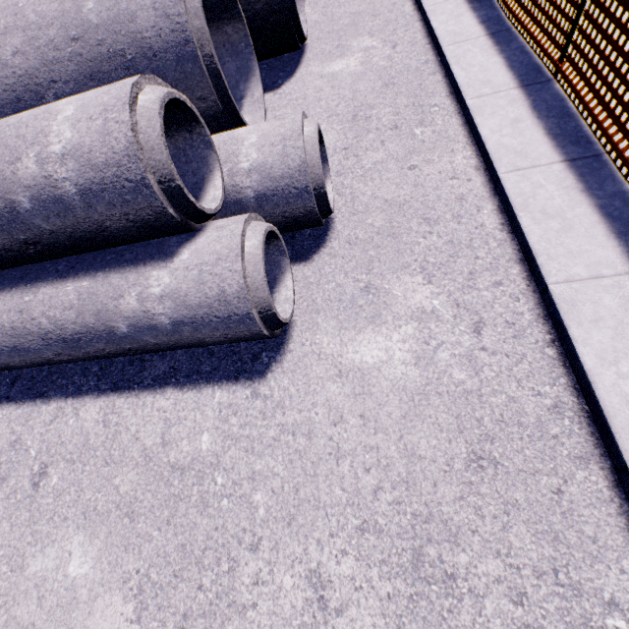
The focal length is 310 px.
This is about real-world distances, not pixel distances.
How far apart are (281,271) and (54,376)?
2.66m

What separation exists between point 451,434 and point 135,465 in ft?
8.40

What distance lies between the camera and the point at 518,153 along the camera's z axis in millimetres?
3045

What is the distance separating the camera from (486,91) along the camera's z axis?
356 centimetres

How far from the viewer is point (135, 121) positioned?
1904mm

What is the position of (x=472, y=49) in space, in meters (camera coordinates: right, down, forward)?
(2.00, -3.36, 3.99)

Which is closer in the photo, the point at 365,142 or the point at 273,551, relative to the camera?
the point at 273,551

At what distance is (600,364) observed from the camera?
6.81 ft

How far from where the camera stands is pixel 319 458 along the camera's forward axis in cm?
235

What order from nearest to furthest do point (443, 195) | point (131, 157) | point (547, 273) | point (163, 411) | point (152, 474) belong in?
1. point (131, 157)
2. point (547, 273)
3. point (152, 474)
4. point (163, 411)
5. point (443, 195)

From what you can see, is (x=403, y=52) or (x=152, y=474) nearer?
(x=152, y=474)

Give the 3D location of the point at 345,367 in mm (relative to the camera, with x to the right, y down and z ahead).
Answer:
(258, 439, 2623)

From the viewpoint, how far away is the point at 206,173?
275 cm

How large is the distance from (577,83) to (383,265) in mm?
2651

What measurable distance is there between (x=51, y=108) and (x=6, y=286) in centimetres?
153

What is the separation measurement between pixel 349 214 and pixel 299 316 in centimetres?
129

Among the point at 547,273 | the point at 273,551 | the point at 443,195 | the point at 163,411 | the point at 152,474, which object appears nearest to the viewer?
the point at 273,551

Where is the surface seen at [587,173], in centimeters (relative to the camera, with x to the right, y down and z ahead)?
(240, -124, 276)

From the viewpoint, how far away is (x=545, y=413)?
7.03ft

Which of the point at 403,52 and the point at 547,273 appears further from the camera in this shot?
the point at 403,52

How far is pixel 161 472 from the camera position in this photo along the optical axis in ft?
8.46

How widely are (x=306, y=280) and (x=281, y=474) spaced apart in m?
1.72

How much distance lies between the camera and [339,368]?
2.63 m
